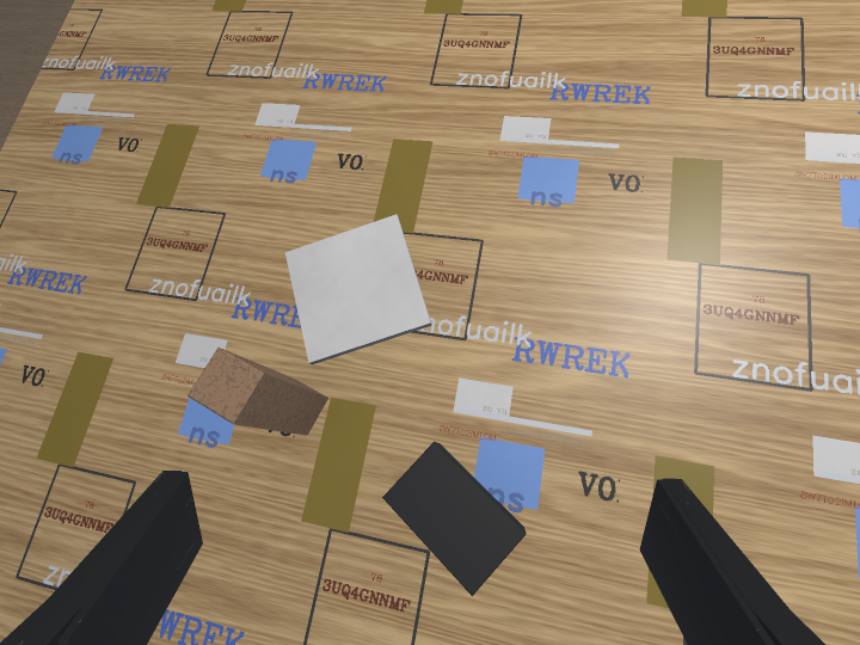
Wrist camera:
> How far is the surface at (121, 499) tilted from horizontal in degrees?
0
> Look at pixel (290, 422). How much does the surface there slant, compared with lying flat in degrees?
90
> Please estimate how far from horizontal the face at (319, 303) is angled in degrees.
0
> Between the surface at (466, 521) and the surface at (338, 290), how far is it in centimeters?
17.4
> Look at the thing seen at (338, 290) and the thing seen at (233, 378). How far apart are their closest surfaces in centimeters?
1.4
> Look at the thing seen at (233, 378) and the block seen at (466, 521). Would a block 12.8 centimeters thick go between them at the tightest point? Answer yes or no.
no
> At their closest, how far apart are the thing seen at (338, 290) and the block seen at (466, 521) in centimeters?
7.7
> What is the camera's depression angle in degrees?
71
